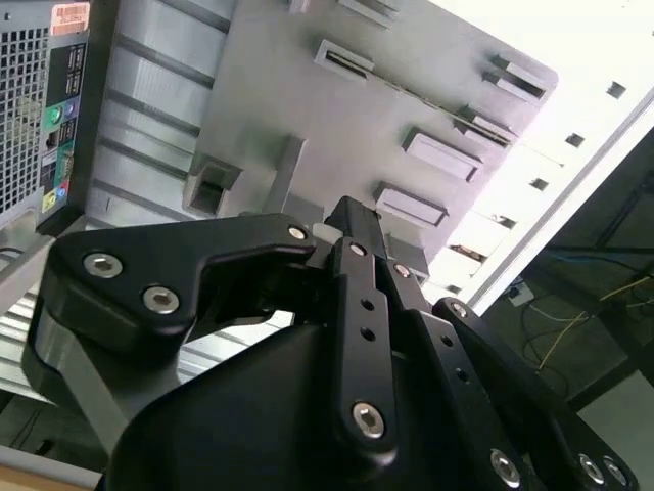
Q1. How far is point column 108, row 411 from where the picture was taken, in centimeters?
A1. The camera is 6.6 cm from point column 108, row 411.

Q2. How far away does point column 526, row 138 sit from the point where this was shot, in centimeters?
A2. Its depth is about 30.2 cm.

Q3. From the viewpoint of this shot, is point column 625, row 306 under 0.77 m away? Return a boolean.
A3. False

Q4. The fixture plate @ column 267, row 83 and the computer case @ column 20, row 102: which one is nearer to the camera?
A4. It looks like the computer case is nearer.

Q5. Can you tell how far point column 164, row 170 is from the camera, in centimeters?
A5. Close to 32.7 cm.

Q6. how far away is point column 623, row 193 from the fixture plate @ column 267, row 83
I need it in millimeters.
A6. My estimate is 1238 mm.

